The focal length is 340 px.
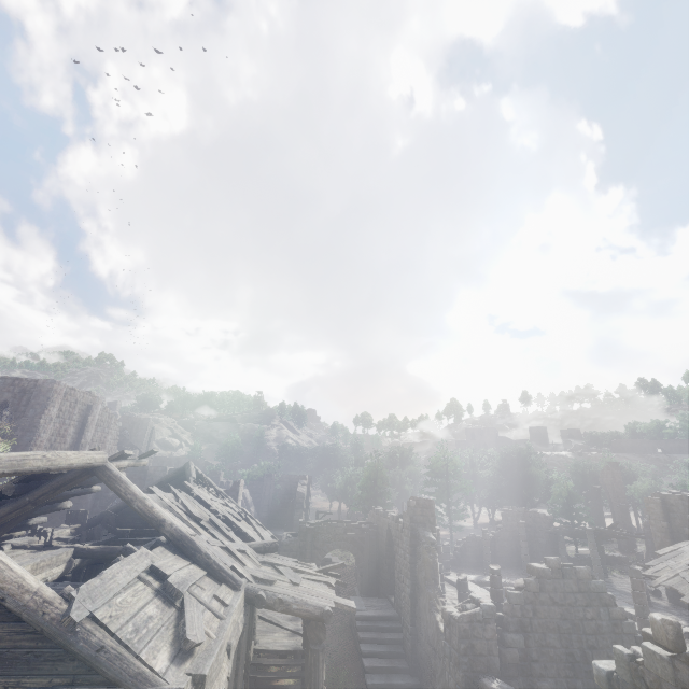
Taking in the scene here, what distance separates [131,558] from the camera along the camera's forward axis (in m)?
6.88

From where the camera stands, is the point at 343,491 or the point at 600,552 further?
the point at 343,491

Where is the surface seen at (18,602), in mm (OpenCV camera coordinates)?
(-4479, 3546, 4738)

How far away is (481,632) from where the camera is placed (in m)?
11.5

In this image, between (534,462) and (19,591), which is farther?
(534,462)

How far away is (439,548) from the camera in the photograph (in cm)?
2173

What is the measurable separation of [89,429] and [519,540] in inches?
1588

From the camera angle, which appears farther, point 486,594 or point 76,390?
point 76,390

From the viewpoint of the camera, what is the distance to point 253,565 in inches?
436

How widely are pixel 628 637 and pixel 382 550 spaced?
13.7m

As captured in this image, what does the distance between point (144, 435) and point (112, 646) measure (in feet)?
200

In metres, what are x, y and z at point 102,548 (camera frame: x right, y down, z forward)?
(-8.93, 7.54, 12.73)

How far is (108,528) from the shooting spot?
15359 millimetres

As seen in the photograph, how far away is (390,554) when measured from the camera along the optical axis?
22.2 meters

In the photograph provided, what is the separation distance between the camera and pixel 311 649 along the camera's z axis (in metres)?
9.11

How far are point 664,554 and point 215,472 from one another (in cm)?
3747

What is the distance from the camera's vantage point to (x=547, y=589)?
12.6m

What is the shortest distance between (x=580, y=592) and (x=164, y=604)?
14312 mm

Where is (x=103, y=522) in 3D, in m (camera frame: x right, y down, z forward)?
(-11.33, 8.39, 16.22)

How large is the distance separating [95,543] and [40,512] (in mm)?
3171

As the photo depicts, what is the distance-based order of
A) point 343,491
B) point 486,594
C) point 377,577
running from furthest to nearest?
point 343,491
point 377,577
point 486,594

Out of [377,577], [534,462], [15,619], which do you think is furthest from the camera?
[534,462]

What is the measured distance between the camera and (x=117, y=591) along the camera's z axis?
18.9 feet
